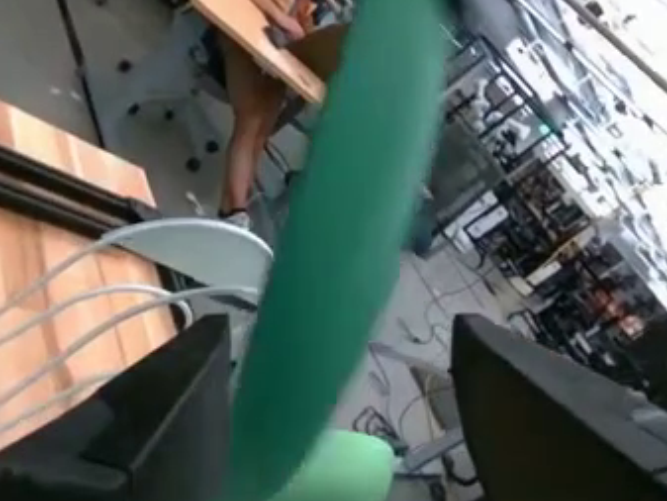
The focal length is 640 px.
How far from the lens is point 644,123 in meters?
4.495

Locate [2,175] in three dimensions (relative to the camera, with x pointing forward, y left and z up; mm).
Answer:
(630, 342, 78)

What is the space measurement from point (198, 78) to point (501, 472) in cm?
300.9

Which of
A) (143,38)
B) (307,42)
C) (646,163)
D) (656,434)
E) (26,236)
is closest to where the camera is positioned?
(656,434)

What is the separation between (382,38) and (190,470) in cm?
13.6

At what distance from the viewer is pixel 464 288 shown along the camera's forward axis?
4.855 metres

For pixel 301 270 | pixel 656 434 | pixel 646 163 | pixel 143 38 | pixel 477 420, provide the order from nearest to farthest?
pixel 656 434 → pixel 477 420 → pixel 301 270 → pixel 143 38 → pixel 646 163

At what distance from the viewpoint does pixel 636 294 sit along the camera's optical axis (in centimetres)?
436.0

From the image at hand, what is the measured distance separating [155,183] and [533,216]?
10.057 feet

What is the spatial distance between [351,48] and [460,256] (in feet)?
16.109

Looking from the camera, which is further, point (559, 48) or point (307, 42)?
point (559, 48)

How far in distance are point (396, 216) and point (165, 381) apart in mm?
105

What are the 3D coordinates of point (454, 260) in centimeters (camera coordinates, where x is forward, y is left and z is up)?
(497.4, -90.2, -7.1)

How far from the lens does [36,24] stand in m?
2.666

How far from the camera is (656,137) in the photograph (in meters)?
4.435

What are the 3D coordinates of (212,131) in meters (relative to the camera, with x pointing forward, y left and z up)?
(3.392, 0.657, 0.642)

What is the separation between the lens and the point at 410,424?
327.1 centimetres

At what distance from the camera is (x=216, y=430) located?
90 millimetres

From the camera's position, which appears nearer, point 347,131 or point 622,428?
point 622,428

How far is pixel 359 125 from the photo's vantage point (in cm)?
16.8

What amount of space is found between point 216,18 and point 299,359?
2146 mm

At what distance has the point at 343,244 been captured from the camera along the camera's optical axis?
0.163 metres

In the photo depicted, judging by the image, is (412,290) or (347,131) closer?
(347,131)
